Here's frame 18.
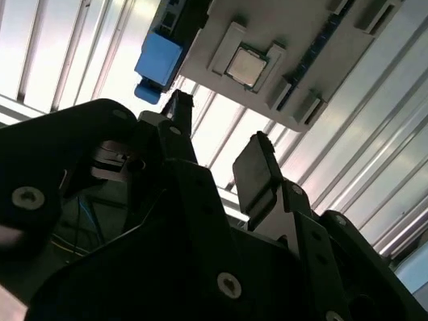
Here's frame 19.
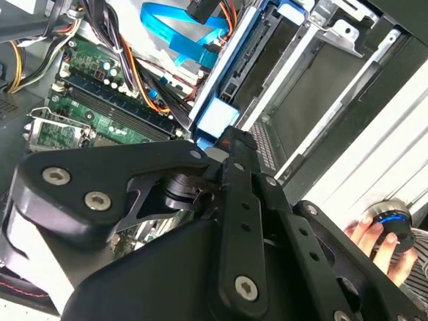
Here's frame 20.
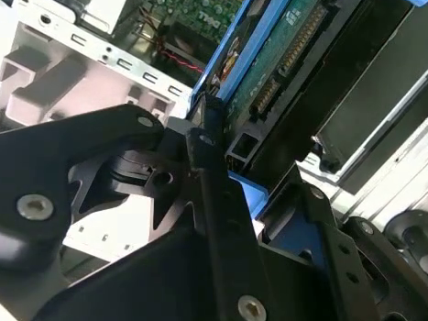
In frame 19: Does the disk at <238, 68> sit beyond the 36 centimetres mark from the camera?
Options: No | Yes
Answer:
No
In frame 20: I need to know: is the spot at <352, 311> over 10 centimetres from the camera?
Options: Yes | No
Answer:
No
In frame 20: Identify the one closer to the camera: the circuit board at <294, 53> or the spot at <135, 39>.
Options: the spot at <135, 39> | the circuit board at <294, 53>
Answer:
the circuit board at <294, 53>
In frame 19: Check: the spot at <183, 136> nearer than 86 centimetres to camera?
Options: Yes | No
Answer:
Yes
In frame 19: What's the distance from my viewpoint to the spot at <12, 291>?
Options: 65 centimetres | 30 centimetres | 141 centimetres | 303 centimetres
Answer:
30 centimetres
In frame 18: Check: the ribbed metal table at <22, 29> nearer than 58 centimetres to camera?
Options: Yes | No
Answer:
Yes
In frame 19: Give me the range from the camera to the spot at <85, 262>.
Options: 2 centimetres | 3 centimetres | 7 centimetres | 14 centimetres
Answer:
7 centimetres
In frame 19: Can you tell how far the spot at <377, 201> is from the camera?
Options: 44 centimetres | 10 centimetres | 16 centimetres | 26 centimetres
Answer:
44 centimetres
